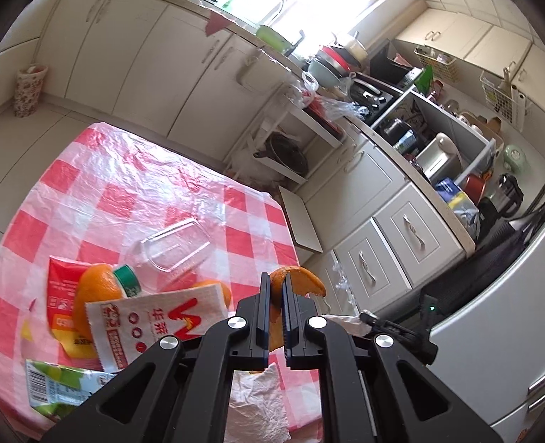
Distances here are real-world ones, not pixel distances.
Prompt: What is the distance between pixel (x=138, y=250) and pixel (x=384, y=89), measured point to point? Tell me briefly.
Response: I get 60.3 inches.

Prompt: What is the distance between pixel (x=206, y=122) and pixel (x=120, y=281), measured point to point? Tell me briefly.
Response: I get 42.1 inches.

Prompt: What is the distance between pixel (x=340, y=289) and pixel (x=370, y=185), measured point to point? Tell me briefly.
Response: I get 17.7 inches.

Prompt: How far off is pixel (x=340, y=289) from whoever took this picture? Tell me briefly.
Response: It's about 31.9 inches away.

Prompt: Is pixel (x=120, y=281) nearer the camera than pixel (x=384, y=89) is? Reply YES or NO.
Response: YES

